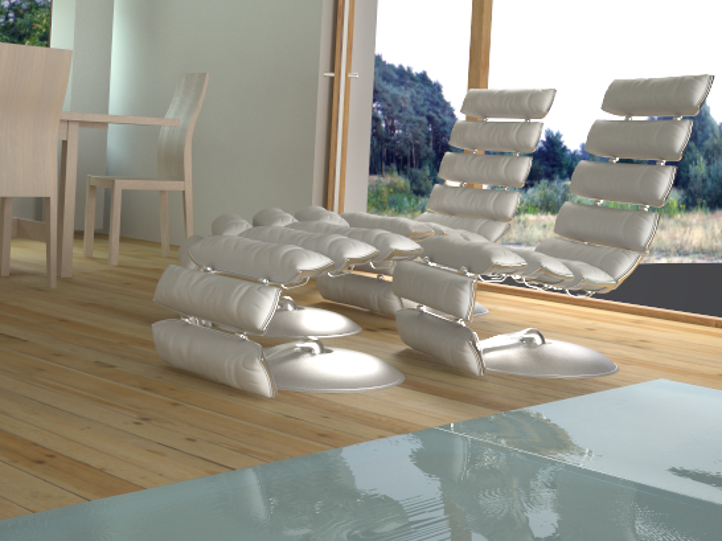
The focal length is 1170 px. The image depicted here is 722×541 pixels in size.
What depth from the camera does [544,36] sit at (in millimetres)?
5467

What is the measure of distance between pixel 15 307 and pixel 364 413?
6.37 ft

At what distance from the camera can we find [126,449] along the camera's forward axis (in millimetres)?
2583

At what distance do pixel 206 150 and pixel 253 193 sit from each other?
499mm

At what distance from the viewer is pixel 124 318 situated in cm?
434

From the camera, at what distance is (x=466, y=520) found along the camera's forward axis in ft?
7.28

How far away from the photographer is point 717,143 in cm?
489

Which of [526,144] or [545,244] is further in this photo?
[526,144]

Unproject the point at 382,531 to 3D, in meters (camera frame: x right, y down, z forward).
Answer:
(0.04, 0.46, 2.14)

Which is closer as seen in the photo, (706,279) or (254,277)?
(254,277)

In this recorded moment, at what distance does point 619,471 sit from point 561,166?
3.00 metres

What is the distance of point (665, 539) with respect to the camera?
2174 mm

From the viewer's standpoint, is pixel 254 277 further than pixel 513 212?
No

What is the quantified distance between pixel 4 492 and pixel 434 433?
1.05 m

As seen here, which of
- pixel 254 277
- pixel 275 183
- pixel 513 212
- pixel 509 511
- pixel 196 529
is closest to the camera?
pixel 196 529

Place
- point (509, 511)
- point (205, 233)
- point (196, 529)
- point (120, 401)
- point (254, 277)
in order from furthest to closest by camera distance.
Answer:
1. point (205, 233)
2. point (254, 277)
3. point (120, 401)
4. point (509, 511)
5. point (196, 529)

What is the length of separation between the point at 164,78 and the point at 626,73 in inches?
126

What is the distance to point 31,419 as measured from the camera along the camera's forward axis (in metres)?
2.79

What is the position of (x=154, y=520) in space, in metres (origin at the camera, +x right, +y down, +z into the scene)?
(-0.37, 0.44, 2.13)

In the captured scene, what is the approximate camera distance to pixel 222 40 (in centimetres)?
686

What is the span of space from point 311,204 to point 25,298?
2.05 metres

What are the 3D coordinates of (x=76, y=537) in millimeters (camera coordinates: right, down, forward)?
(-478, 445, 2020)

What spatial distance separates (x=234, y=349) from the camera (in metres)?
3.14
